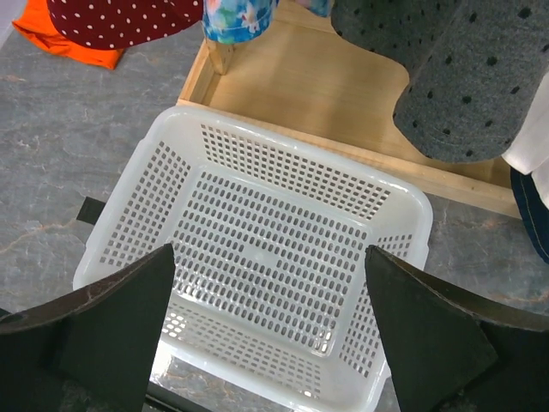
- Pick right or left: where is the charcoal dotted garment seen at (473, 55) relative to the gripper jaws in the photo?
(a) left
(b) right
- (b) right
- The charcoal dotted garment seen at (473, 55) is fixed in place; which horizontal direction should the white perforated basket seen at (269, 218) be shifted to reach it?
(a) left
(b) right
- (b) right
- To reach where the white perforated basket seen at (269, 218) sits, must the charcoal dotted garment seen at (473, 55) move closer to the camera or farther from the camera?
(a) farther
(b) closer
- (a) farther
